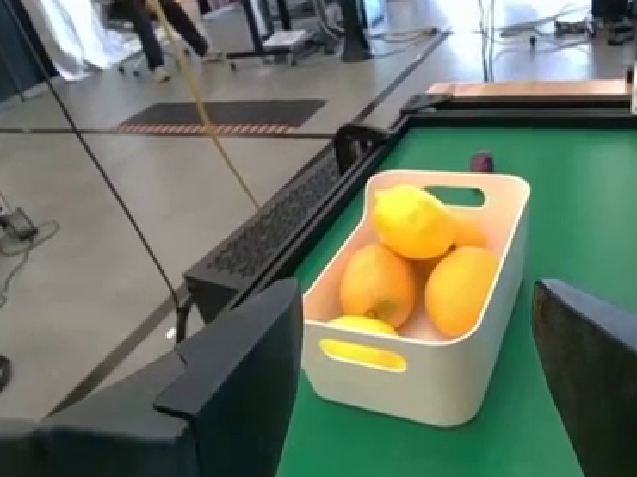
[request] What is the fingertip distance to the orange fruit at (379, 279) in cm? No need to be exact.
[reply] ~30 centimeters
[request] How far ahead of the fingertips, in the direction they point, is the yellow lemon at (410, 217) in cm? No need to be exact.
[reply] ~28 centimeters
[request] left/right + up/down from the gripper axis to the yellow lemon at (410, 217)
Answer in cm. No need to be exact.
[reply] 2 centimeters right / 8 centimeters down
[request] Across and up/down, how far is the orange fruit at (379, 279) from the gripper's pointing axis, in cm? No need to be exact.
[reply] 1 centimeter to the left, then 13 centimeters down
